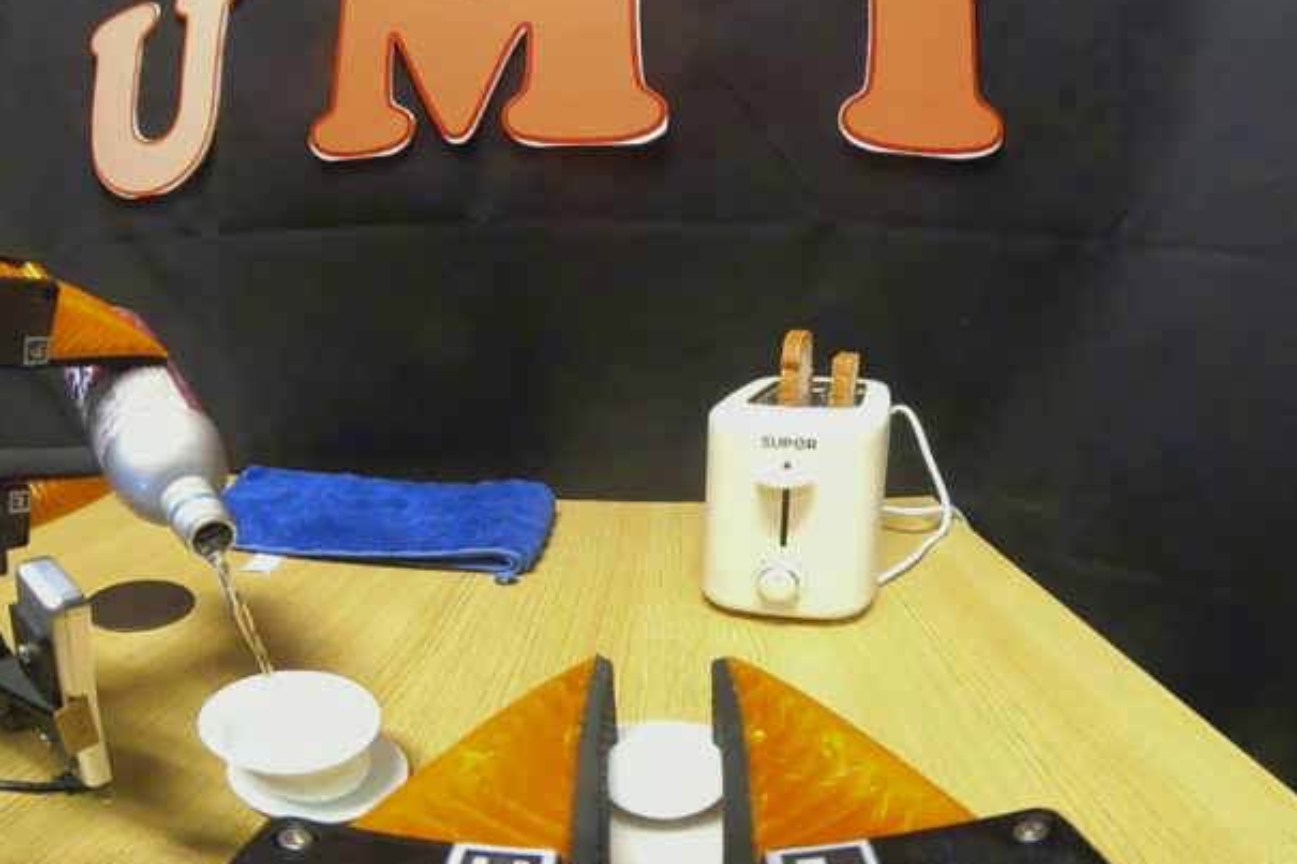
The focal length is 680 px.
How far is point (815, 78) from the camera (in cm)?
54.3
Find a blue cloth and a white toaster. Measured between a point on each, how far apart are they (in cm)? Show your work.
Blue cloth: at (470, 526), depth ≈ 59.2 cm
White toaster: at (794, 457), depth ≈ 41.9 cm
Difference across the image ≈ 27.3 cm
Depth difference = 59.2 - 41.9 = 17.3 cm
Total distance = √(difference across the image² + depth difference²) = √(27.3² + 17.3²) = 32.3 cm
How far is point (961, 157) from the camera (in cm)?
53.9
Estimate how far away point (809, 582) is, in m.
0.426
